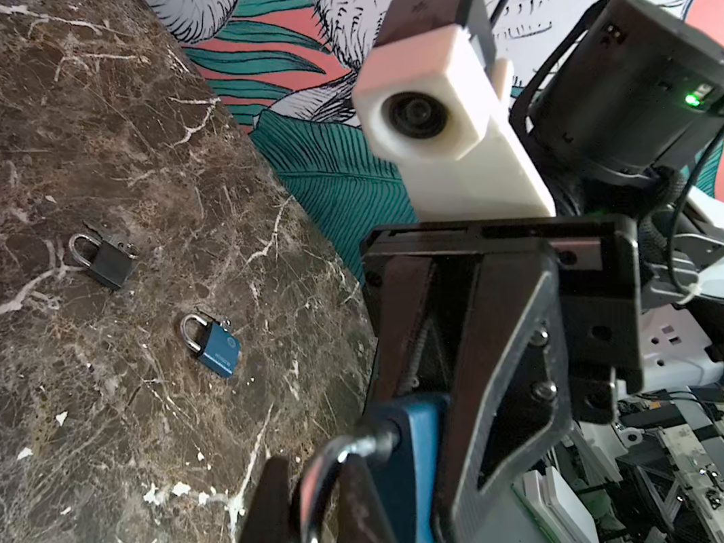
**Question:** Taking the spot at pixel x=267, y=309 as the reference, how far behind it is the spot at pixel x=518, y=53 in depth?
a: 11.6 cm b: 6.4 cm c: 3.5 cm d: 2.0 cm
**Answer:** a

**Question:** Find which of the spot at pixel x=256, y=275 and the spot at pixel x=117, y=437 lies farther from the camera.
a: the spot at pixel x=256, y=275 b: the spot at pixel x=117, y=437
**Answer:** a

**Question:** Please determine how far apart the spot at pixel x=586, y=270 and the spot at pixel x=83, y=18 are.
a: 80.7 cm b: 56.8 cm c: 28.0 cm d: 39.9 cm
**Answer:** b

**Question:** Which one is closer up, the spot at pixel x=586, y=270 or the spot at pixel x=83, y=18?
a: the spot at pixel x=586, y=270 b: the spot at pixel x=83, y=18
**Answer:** a

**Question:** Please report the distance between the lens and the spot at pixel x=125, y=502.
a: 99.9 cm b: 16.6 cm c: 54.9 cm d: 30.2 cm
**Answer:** d

